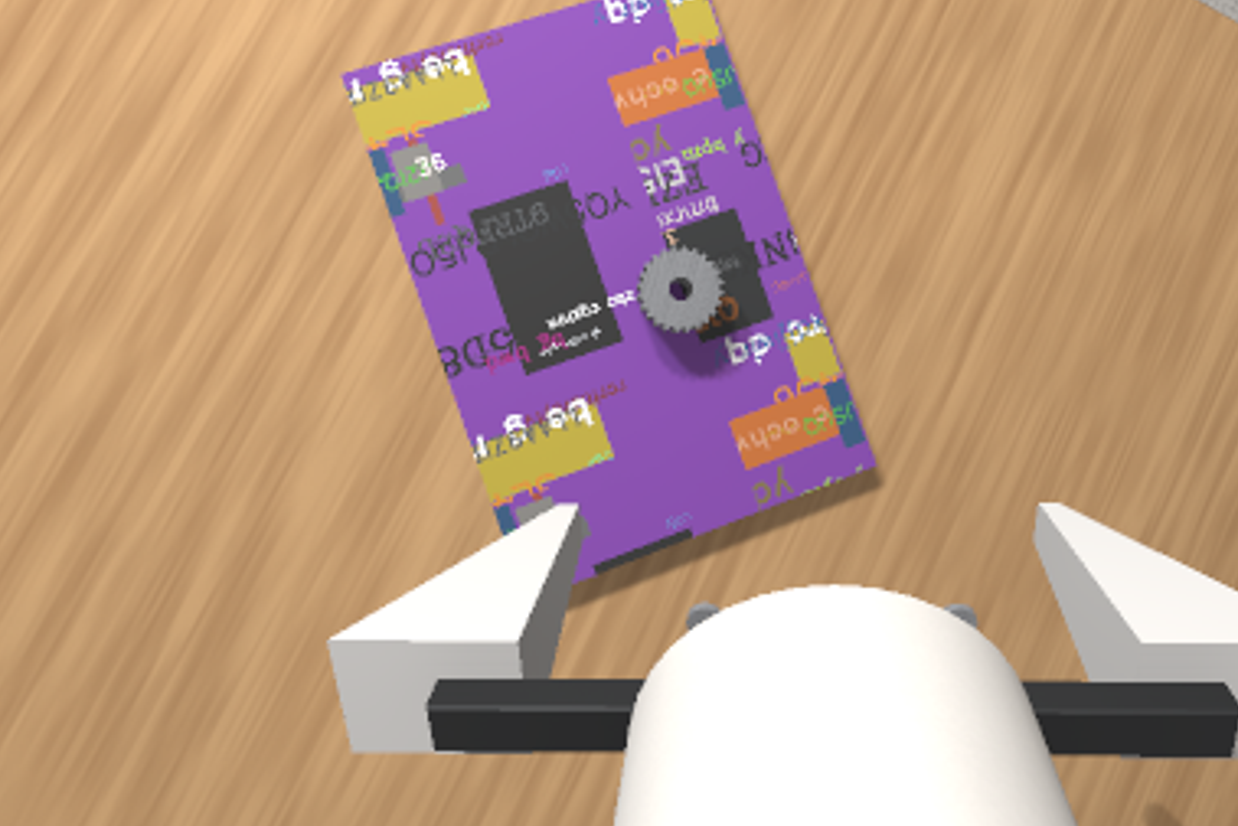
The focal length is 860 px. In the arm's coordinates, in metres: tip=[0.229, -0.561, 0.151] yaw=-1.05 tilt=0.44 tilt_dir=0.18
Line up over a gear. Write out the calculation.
Gear: pixel (690, 275)
Going straight down, the gripper lands at: (731, 453)
Gap right in the image ≈ -0.015 m
Gap up in the image ≈ 0.057 m
Image right, in the arm's axes = (cos(yaw), sin(yaw)) = (cos(-1.05), sin(-1.05)) = (0.498, -0.867)
Image up, in the arm's axes = (-sin(yaw), cos(yaw)) = (0.867, 0.498)
Move = gap right × image right + gap up × image up = -0.015 × (0.498, -0.867) + 0.057 × (0.867, 0.498) = (0.042, 0.041) m
Target = tip + move = (0.229, -0.561) + (0.042, 0.041) = (0.271, -0.520) m
Length of the move = √(0.042² + 0.041²) = 0.059 m
Lined up already (within 0.02 m)? 0.059 ≥ 0.02, so no
